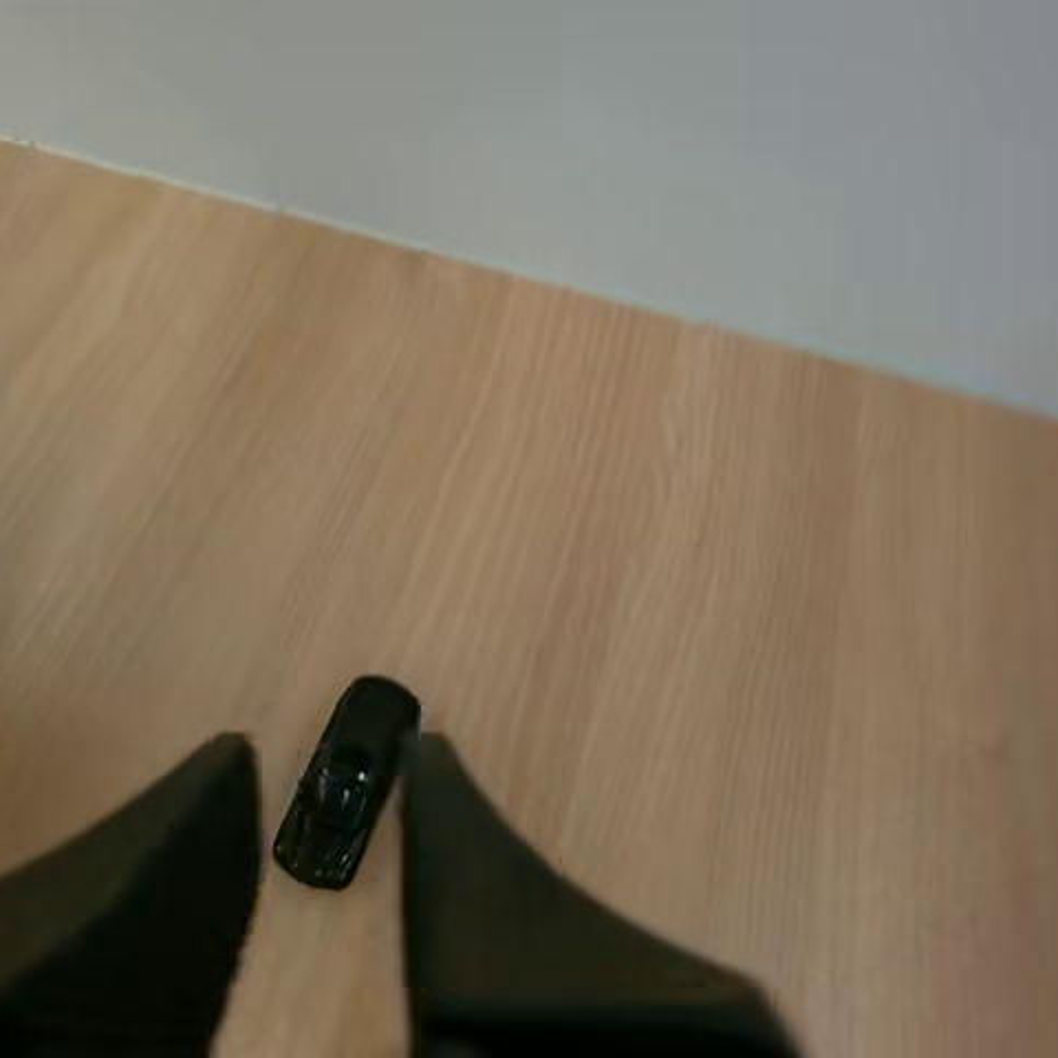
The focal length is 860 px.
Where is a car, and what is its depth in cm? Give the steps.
Position in the image: (344, 790)
Edges: (304, 881), (390, 681)
Size in pixels = √((390 − 304)² + (881 − 681)²) = 218 px
Actual size ≈ 6.7 cm
Distance from the camera = focal length × actual size ÷ size in pixels = 860 × 6.7 ÷ 218 = 26.4 cm
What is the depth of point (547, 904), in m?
0.07
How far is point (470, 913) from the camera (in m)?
0.07
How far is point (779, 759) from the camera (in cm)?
29.5
